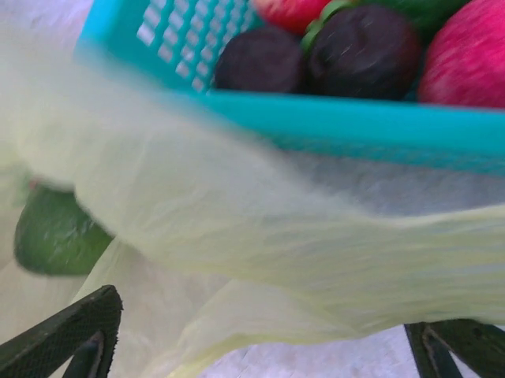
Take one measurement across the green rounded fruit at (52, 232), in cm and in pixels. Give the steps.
Physical span ≈ 5.7 cm
Edges: (20, 216), (99, 256)
Apparent span = √((99 - 20)² + (256 - 216)²) = 89 px
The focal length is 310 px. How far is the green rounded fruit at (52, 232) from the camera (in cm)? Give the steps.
Distance = focal length · physical span / apparent span = 310 · 5.7 / 89 = 19.9 cm
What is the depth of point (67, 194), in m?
0.191
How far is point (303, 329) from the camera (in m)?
0.167
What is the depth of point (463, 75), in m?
0.135
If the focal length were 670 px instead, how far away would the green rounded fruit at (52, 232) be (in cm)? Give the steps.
Distance = focal length · physical span / apparent span = 670 · 5.7 / 89 = 42.9 cm
